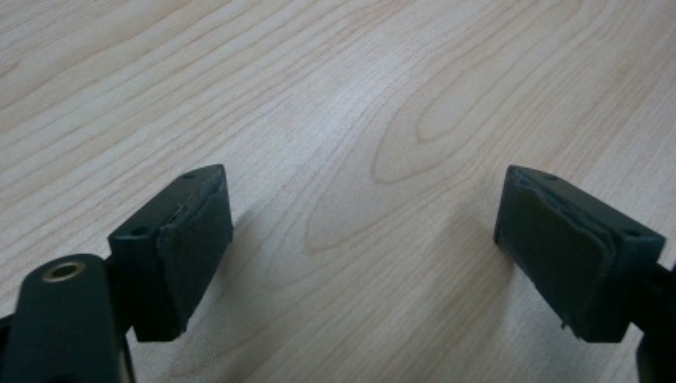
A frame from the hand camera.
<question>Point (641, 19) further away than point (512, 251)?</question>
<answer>Yes</answer>
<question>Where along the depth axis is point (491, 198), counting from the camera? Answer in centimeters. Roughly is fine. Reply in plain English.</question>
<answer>Approximately 11 cm.</answer>
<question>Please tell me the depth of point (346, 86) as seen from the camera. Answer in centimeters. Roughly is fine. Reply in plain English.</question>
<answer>13 cm or so.</answer>
